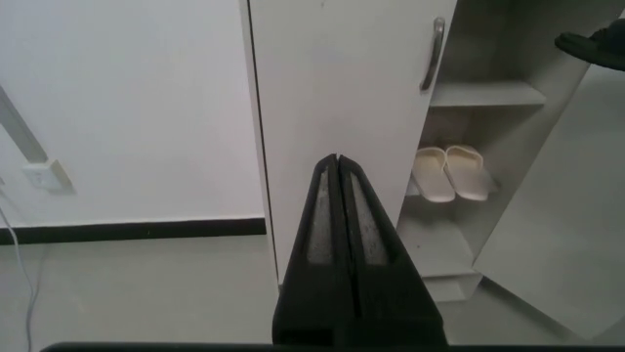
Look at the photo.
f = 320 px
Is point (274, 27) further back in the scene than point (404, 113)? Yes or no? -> no
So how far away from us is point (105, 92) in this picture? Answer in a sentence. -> In camera coordinates, point (105, 92) has a depth of 78.3 centimetres.
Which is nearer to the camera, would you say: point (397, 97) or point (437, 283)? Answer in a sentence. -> Depth-wise, of point (397, 97) and point (437, 283), the nearer is point (397, 97).
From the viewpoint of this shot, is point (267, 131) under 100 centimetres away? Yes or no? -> yes
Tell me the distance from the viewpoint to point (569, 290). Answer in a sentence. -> The z-distance from the camera to point (569, 290) is 70.1 centimetres.
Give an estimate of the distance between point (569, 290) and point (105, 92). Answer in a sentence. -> The distance from point (569, 290) to point (105, 92) is 117.9 centimetres.
